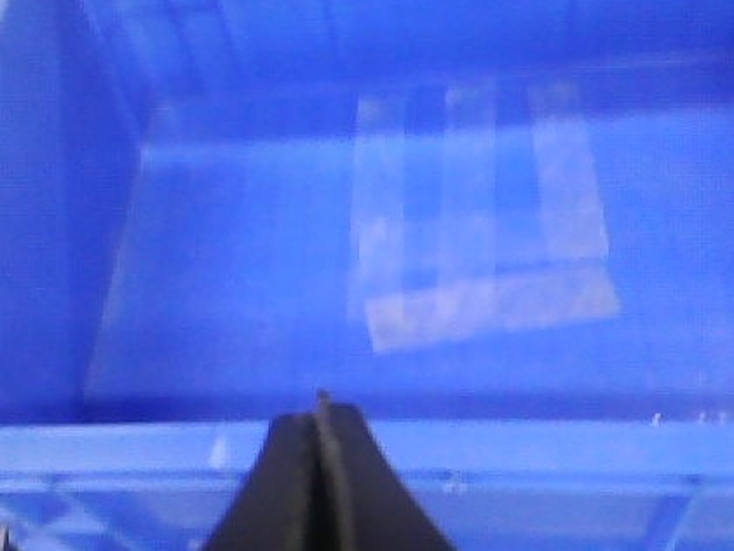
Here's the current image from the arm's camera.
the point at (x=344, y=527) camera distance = 8.5 cm.
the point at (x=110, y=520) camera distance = 31.3 cm.
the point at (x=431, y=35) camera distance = 51.0 cm.
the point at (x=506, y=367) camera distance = 44.1 cm.
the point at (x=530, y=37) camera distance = 51.0 cm.
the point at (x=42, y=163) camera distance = 41.7 cm.
